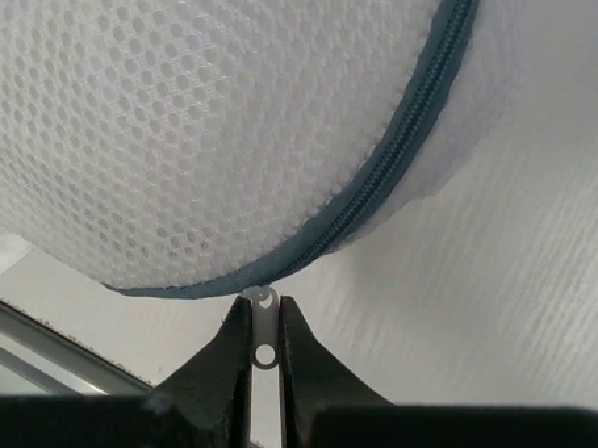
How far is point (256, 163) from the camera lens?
5.05 inches

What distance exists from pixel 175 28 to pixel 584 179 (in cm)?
14.8

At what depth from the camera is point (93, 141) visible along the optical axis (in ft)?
0.409

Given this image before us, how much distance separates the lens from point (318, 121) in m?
0.127

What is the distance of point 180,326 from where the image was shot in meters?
0.243

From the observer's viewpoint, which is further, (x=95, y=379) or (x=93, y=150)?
(x=95, y=379)

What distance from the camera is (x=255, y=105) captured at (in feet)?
0.407

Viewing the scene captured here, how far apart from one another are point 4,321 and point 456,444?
0.301 meters

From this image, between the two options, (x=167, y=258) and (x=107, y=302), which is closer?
(x=167, y=258)

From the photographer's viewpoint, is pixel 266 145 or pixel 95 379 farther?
pixel 95 379

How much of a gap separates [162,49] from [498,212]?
0.135 meters

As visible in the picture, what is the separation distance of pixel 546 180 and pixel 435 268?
0.051m

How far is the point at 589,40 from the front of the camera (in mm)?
180

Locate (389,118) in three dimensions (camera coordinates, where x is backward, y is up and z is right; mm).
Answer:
(-131, 26, 22)

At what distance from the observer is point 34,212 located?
13.3 cm

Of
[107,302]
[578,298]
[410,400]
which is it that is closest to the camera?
[578,298]

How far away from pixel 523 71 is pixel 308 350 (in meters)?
0.139

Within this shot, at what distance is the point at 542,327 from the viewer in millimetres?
195

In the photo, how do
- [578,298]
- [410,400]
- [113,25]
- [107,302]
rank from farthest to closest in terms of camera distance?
[107,302], [410,400], [578,298], [113,25]

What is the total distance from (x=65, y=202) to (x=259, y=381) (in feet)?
0.444

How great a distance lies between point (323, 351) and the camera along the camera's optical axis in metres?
0.101

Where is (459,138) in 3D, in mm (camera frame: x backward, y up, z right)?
(-187, 30, 57)

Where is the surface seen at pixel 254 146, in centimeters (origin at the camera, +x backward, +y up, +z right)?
(-12.7, 1.9, -1.1)
